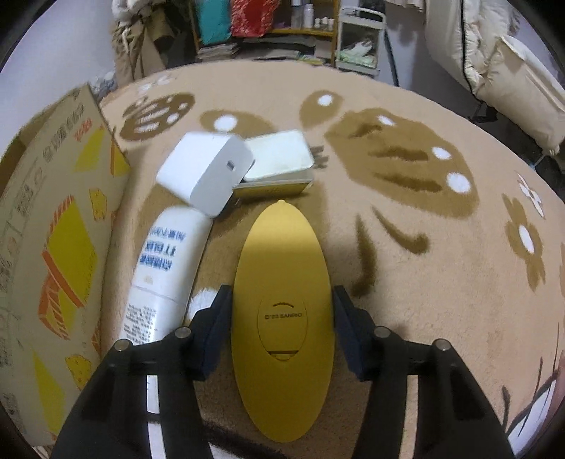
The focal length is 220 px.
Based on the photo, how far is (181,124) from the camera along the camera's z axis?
20.1 centimetres

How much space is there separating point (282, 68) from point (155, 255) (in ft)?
1.16

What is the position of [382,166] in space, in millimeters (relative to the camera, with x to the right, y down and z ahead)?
(87, -58, 166)

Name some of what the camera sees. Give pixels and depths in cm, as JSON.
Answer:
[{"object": "white tin", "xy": [279, 159], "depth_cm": 14.6}, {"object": "white charger cube", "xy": [207, 173], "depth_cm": 11.8}, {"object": "white tube", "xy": [166, 265], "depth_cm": 11.0}, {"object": "yellow oval case", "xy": [283, 275], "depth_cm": 11.4}, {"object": "white pompom", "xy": [201, 300], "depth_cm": 12.0}]

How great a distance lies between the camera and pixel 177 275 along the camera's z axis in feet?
0.35

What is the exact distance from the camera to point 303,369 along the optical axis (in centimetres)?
9.3

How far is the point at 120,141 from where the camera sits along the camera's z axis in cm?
20.0

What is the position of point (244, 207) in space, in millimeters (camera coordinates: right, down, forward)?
(-26, -19, 152)

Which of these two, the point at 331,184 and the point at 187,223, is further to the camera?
the point at 331,184

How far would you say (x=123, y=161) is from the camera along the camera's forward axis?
0.16 metres

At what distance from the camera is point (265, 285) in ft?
0.37

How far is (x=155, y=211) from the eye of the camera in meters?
0.15

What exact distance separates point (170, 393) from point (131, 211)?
6.16 inches

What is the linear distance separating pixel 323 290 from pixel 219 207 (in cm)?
8.1

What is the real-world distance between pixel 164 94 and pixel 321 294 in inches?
13.97

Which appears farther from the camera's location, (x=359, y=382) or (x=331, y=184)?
(x=331, y=184)

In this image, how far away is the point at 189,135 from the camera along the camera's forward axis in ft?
0.48

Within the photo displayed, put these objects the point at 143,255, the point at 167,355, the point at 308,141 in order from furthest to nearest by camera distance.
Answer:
the point at 308,141 > the point at 143,255 > the point at 167,355
